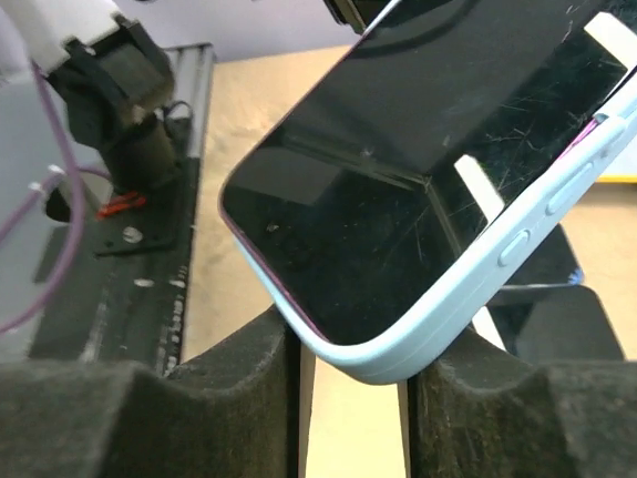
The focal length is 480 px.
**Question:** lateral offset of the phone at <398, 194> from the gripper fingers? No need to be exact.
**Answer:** Right 0.01 meters

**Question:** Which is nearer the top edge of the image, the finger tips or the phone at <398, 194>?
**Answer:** The phone at <398, 194>

